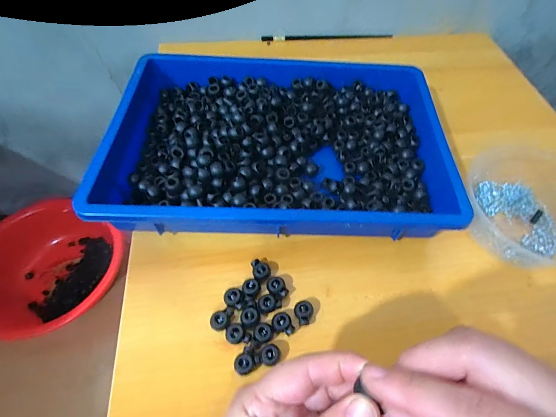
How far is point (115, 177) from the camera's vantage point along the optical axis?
33.8 centimetres

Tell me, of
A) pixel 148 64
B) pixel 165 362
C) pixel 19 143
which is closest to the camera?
pixel 165 362

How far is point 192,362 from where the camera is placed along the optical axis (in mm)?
278

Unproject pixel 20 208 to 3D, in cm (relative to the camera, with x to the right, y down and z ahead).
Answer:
(-68.9, 0.1, 88.5)

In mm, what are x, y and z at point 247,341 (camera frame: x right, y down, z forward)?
(-26, 117, 277)

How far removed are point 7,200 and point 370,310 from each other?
3.106ft

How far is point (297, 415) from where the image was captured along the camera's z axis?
0.161m

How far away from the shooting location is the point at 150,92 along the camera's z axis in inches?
16.48

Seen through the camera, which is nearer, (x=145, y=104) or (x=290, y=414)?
(x=290, y=414)

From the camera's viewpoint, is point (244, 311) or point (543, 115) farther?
point (543, 115)

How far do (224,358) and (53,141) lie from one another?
0.625m

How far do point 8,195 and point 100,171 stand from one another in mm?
713

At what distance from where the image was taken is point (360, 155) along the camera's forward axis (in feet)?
1.263

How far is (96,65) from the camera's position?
1.825 feet

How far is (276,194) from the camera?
350mm

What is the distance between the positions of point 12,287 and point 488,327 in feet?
3.275

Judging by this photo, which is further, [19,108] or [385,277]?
[19,108]

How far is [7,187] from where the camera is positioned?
2.621 ft

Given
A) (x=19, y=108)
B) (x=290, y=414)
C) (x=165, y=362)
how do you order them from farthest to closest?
(x=19, y=108) → (x=165, y=362) → (x=290, y=414)

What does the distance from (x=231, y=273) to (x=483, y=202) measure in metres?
0.298

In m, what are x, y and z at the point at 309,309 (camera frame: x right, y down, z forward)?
(0.031, 0.094, 0.290)

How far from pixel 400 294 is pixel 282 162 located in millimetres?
189

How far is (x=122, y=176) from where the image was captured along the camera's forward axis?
0.351 m
